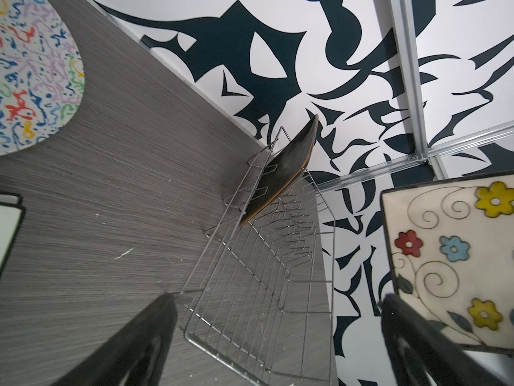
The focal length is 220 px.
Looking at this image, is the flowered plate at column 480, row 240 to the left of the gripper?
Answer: No
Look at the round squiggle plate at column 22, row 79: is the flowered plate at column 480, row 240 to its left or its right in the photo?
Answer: Right
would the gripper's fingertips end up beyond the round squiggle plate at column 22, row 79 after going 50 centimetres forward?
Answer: Yes
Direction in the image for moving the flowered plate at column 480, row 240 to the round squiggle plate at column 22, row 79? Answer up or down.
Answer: Up
